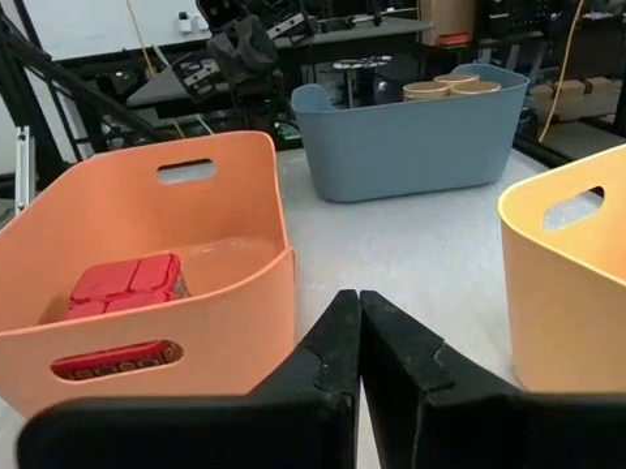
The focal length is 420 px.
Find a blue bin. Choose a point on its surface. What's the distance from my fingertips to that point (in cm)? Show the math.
Where the fingertips would meet: pixel (364, 308), depth ≈ 10.9 cm
Blue bin: pixel (399, 149), depth ≈ 46.3 cm
Ahead = object depth - fingertip depth = 46.3 - 10.9 = 35.4 cm
Right of the fingertips ≈ 7.3 cm
Down from the fingertips ≈ -11.4 cm
Distance = sqrt(ahead^2 + right^2 + down^2) = sqrt(35.4^2 + 7.3^2 + (-11.4)^2) = 37.9 cm
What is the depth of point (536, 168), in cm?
55.4
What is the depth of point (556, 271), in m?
0.190
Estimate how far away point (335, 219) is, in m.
0.500
